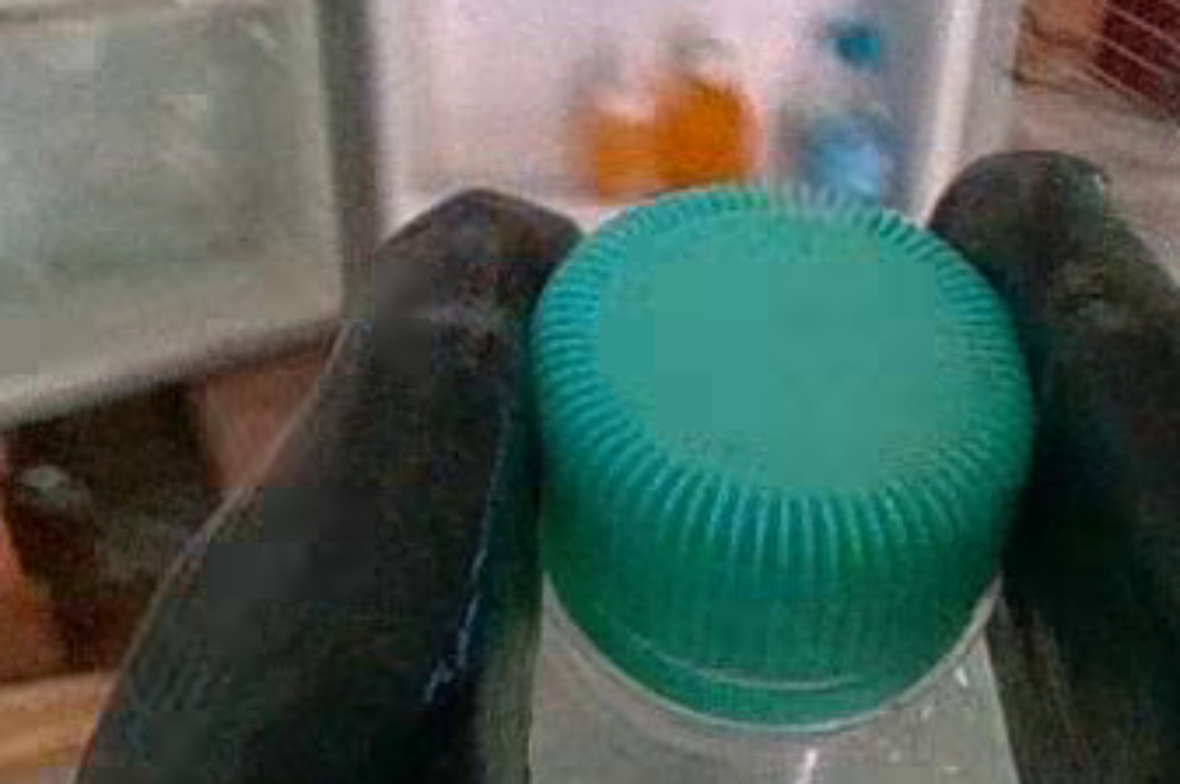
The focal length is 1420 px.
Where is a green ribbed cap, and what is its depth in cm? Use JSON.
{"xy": [782, 390], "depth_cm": 8.1}
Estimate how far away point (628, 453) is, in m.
0.076
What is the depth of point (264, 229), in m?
0.950
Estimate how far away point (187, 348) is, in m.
0.953
